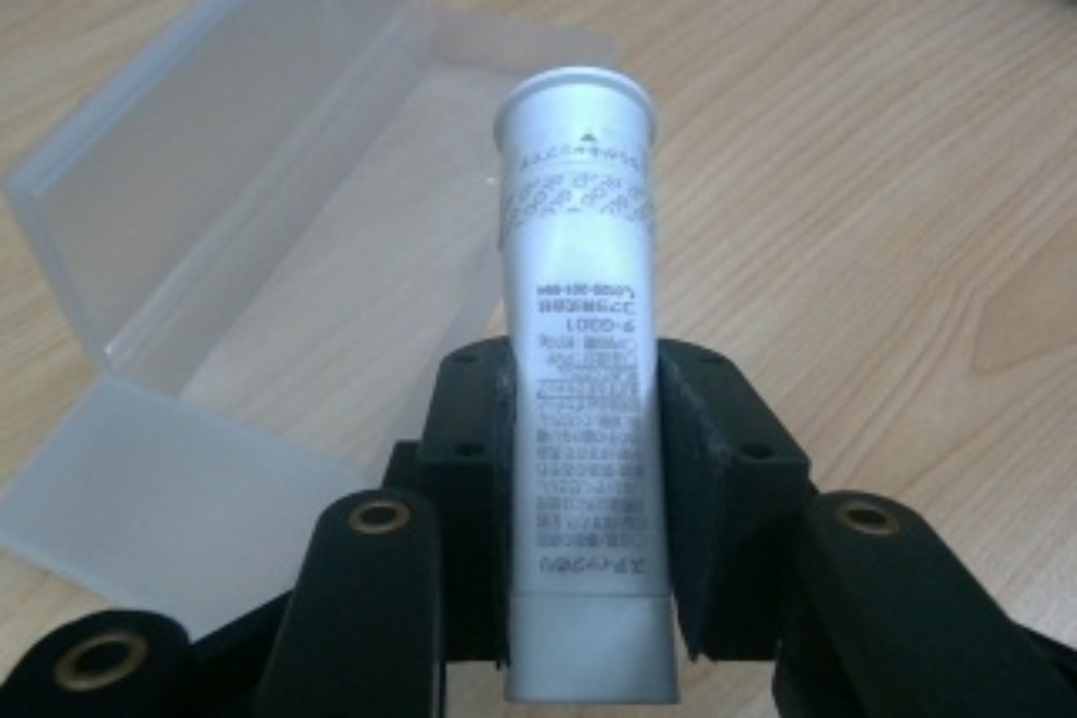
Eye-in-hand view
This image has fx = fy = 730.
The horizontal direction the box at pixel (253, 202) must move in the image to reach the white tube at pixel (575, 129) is right.
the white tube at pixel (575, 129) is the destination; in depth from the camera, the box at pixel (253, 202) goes closer
